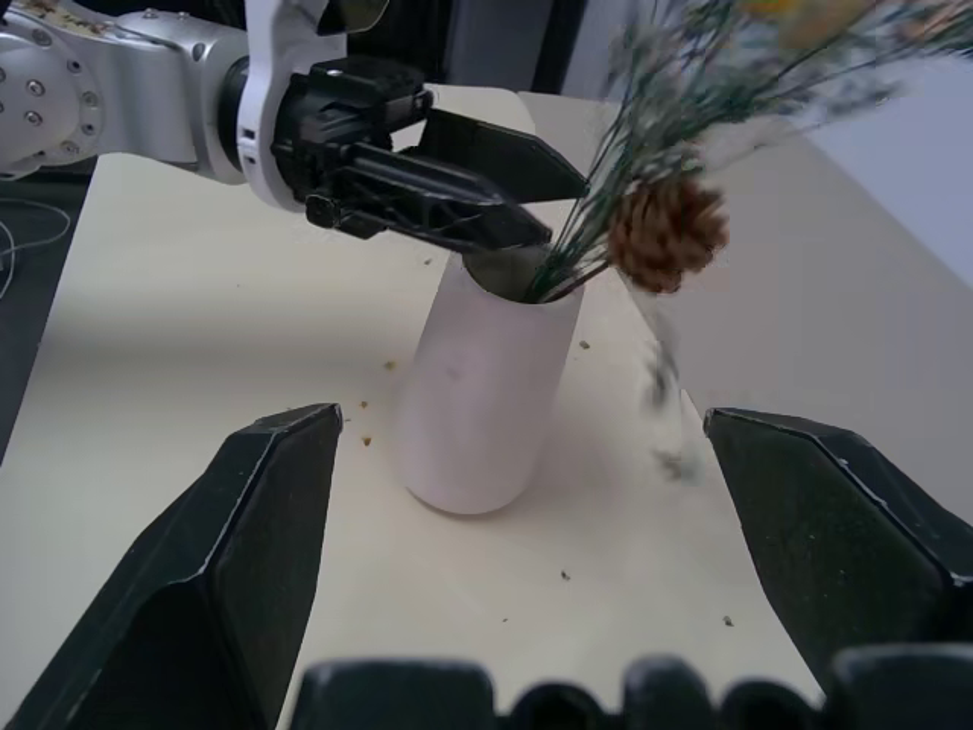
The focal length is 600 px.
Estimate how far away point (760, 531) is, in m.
0.09
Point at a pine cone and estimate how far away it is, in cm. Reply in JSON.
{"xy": [666, 231], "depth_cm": 21.3}
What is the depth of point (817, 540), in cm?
7.4
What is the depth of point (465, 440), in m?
0.29
